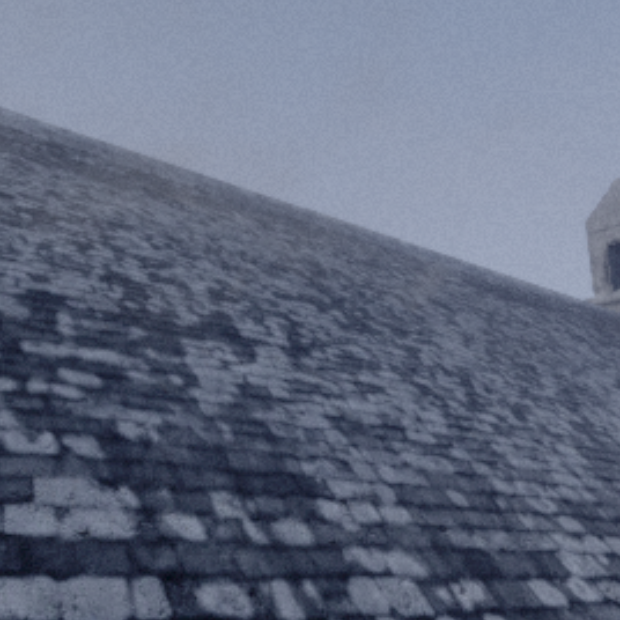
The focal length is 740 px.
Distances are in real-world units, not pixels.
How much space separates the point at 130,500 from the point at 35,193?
16.9ft

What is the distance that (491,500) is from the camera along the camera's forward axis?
294 inches

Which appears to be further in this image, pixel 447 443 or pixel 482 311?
pixel 482 311

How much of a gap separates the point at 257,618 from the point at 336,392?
330 centimetres

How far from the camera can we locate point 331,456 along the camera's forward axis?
665cm

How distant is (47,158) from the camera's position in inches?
399

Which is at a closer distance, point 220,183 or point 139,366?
point 139,366

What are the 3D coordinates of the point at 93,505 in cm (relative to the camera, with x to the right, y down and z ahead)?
(-135, 117, 472)

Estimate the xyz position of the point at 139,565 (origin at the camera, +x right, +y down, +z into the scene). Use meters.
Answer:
(-1.00, 1.44, 4.53)

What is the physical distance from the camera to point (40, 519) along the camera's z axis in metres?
4.41

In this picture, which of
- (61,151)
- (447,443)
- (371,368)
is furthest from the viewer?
(61,151)

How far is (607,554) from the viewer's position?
7763 mm

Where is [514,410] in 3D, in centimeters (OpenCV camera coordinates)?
(256, 119, 989)

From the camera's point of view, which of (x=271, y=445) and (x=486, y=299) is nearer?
(x=271, y=445)

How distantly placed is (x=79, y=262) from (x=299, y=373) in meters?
2.56

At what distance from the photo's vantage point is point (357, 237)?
1433 cm

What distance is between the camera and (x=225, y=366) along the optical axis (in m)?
7.12

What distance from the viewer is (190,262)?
913cm

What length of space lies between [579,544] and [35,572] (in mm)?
5374

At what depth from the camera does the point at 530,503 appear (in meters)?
7.86

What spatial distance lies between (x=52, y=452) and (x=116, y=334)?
1895 mm

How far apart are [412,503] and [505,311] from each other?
8566 mm

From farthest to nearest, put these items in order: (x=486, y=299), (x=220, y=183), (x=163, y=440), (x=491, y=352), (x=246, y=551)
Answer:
1. (x=486, y=299)
2. (x=220, y=183)
3. (x=491, y=352)
4. (x=163, y=440)
5. (x=246, y=551)
